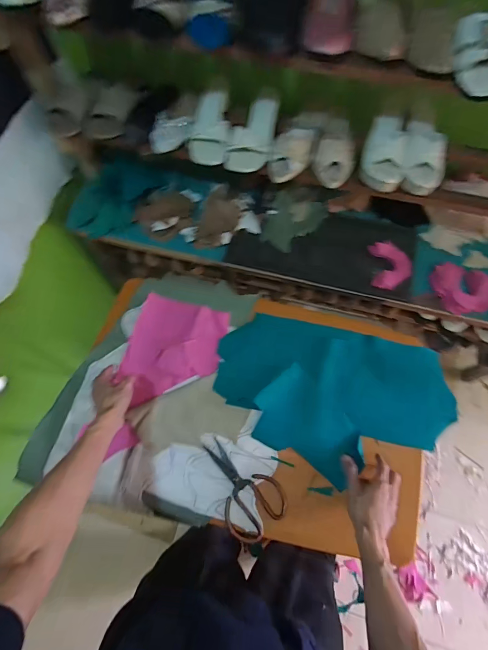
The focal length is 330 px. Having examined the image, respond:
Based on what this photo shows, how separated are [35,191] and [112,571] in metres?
1.49

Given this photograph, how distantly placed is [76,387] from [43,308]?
0.52 metres

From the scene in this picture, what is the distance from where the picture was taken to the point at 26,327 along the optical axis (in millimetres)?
1073

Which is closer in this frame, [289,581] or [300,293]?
[289,581]

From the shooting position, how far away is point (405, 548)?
0.62 m

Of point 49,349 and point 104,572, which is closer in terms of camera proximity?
point 49,349

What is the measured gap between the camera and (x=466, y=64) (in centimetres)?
51.4

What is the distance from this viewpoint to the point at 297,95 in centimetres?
84.6

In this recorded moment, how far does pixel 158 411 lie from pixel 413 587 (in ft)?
3.86

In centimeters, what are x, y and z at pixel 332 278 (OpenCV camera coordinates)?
(34.8, -18.1, 130.6)

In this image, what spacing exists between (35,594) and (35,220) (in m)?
0.95

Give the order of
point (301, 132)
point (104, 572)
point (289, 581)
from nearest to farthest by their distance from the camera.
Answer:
point (289, 581) < point (301, 132) < point (104, 572)

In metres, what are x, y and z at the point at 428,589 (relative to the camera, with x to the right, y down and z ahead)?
(0.659, 0.942, 1.182)

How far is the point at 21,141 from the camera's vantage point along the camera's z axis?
0.85m

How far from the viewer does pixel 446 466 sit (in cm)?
129.4

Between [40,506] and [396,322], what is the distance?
125.2 cm

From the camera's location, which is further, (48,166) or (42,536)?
(48,166)

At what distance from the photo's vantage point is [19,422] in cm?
115.9

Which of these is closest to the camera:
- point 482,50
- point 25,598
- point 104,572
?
point 25,598

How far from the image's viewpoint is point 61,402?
2.293 feet

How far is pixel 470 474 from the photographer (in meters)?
1.30

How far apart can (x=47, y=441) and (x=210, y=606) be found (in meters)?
0.48

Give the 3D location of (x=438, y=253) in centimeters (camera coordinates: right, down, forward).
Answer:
(57.6, -21.2, 98.2)
